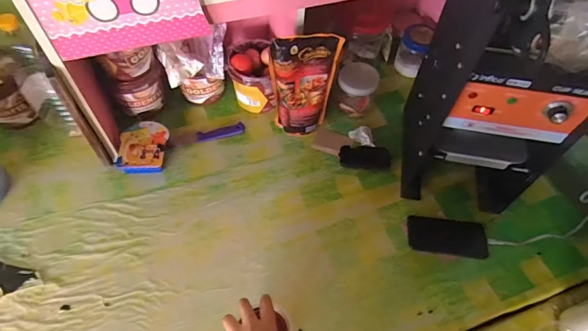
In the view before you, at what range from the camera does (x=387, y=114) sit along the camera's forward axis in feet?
3.287

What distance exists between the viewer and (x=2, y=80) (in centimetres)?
77.4

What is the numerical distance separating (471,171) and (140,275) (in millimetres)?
684

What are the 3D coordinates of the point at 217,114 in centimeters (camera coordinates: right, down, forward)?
(-18.7, -12.6, 94.0)

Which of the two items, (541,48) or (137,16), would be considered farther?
(137,16)

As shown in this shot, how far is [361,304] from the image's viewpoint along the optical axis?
708 mm

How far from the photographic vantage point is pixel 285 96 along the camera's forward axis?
2.671 feet

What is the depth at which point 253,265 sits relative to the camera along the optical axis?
74.3 cm

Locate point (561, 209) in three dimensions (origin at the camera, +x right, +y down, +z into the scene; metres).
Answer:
(0.570, 0.093, 0.817)

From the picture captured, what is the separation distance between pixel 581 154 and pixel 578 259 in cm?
26.7

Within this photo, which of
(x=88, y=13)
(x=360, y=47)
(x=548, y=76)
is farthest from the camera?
(x=360, y=47)

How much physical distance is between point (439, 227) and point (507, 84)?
321 millimetres

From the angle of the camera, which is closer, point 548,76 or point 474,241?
point 548,76

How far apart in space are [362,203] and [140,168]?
0.474 meters

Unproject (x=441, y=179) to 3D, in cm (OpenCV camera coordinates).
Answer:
(30.6, 2.9, 80.0)

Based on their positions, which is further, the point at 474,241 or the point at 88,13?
the point at 474,241

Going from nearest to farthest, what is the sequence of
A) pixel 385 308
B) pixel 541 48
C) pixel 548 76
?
pixel 541 48 → pixel 548 76 → pixel 385 308

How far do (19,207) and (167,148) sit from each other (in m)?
0.312

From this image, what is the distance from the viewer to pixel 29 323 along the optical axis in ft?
2.154

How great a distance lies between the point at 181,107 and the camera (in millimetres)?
945

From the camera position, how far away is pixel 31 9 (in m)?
0.531

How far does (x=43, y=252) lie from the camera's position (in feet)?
2.393

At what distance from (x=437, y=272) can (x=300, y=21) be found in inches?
21.62
